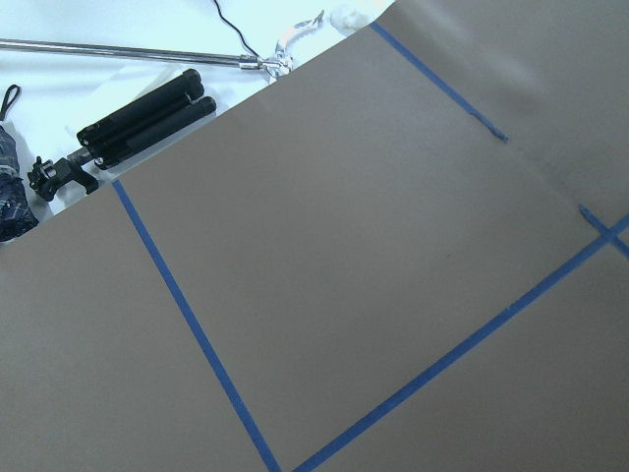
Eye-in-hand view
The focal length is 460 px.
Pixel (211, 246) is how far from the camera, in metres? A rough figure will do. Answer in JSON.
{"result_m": 0.51}
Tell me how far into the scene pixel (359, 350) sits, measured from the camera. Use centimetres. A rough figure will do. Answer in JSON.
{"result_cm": 45}
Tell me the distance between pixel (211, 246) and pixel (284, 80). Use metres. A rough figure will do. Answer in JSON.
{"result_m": 0.24}
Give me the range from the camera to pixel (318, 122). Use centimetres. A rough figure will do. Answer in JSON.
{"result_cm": 56}
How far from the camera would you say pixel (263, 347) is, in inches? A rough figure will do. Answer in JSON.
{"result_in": 18}
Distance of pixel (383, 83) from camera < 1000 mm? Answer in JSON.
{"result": true}
